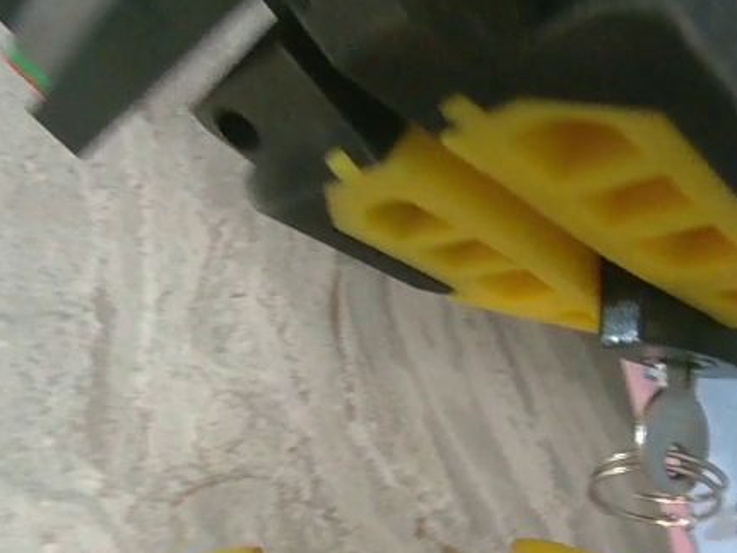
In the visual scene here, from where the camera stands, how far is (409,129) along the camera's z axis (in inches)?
2.93

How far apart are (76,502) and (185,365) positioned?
3.7 cm

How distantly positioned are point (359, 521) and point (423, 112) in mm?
103

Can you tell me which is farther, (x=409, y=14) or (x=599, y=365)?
(x=599, y=365)

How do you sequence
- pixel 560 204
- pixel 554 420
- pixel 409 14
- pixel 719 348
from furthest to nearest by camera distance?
pixel 554 420, pixel 719 348, pixel 560 204, pixel 409 14

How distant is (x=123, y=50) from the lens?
7.0 cm

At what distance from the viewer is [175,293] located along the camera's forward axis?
167 millimetres

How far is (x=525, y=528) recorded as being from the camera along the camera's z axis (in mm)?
142

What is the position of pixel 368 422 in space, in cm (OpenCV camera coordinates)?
(0.0, 3.4, 15.3)

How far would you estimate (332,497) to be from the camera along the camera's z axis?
0.142 meters

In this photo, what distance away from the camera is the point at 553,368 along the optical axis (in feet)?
0.542

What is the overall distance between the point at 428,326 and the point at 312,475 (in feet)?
0.158

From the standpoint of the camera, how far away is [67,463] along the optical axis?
14.1 centimetres

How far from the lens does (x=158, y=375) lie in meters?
0.154

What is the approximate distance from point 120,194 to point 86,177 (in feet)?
0.038

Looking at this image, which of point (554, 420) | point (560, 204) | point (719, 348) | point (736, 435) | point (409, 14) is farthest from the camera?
point (554, 420)

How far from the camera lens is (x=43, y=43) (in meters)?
0.077

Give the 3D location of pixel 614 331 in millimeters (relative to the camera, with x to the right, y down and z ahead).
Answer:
(35, 8, 94)

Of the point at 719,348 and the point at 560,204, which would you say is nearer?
the point at 560,204

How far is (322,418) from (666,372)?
0.077 metres

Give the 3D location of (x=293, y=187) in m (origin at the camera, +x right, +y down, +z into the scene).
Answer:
(-0.009, -0.011, 0.083)

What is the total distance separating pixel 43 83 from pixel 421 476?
4.19 inches

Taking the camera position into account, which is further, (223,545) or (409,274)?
(223,545)
